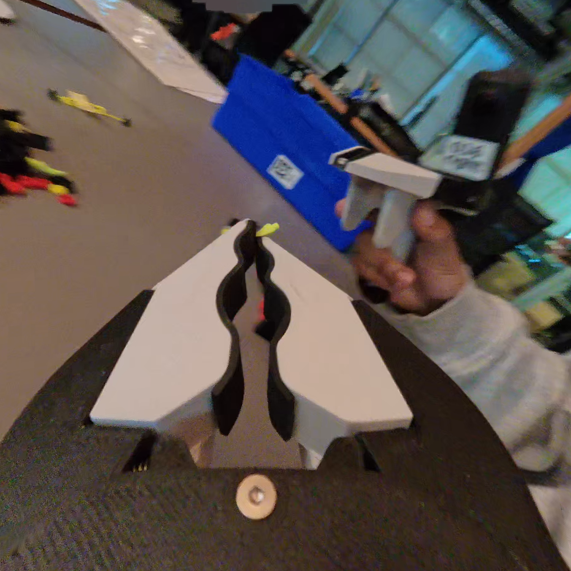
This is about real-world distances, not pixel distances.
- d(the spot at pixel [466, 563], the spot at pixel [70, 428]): 7 centimeters
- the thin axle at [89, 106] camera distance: 29 centimeters
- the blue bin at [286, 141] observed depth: 44 centimeters
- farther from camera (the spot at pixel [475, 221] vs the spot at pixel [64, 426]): the spot at pixel [475, 221]
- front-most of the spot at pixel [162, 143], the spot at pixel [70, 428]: the spot at pixel [70, 428]
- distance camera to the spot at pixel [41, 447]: 6 centimeters
